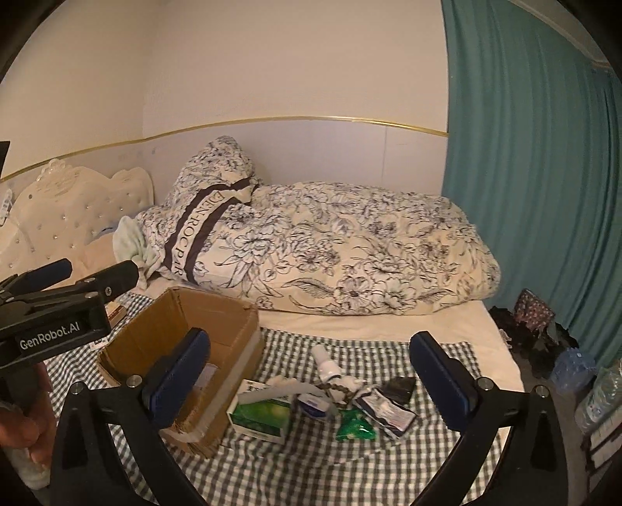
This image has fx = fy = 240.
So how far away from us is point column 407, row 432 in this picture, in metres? Roughly 0.325 m.
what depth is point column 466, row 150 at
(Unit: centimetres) 99.8 cm, roughly.
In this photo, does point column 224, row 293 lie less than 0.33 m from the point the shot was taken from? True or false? False.
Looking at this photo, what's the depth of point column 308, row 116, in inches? The depth is 43.6 in.
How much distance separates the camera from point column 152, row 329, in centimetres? 41.8 cm from the camera.
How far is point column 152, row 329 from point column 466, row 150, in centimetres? Roughly 151.0 cm.
